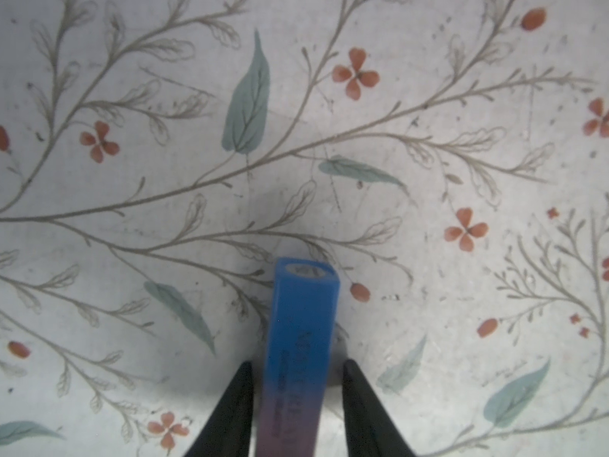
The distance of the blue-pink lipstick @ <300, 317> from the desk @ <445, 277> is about 6 centimetres.
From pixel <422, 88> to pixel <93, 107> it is 11 centimetres.
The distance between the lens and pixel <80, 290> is 9 centimetres.
